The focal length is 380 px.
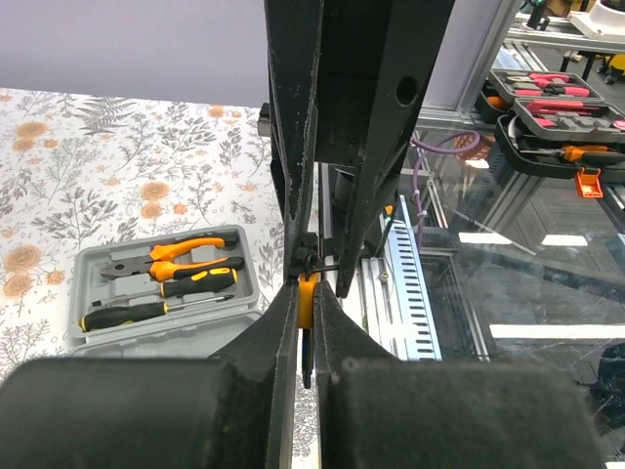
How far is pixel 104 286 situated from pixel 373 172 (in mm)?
406

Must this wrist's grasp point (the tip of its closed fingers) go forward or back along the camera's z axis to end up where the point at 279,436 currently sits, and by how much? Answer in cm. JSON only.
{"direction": "back", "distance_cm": 8.8}

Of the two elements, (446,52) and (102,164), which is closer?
(102,164)

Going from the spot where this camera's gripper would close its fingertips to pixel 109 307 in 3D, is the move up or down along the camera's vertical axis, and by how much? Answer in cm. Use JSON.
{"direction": "down", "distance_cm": 5.6}

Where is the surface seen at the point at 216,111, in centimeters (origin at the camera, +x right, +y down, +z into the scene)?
(-18.3, -23.8, 70.5)

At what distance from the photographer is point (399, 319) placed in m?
0.457

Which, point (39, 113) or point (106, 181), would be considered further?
point (39, 113)

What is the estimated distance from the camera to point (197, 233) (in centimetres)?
48.2

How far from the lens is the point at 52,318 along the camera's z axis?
41.7 cm

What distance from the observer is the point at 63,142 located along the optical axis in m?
0.610

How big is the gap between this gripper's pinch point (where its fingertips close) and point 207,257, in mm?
342

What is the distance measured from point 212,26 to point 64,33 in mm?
262

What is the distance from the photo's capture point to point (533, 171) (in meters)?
0.651

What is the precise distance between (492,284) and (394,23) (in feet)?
1.492

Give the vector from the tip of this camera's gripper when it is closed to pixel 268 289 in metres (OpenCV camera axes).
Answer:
(-0.054, 0.043, 0.319)

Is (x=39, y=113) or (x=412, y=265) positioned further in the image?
(x=39, y=113)

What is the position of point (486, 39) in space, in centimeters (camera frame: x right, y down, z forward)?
(31.2, -36.3, 68.1)

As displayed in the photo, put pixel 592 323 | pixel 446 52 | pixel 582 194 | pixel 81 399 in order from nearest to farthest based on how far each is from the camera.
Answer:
1. pixel 81 399
2. pixel 592 323
3. pixel 582 194
4. pixel 446 52

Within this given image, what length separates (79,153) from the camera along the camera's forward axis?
0.594 meters

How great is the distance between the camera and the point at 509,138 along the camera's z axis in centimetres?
67.4

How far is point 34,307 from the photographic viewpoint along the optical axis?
423mm

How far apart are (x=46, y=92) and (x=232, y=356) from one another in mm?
839

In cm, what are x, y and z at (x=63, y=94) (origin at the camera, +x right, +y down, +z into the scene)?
(-46.5, -27.0, 69.6)

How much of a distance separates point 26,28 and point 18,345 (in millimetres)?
580

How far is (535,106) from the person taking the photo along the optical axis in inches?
27.43

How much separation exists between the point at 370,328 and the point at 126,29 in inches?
25.82

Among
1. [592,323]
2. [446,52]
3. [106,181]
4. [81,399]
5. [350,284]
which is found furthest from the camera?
[446,52]
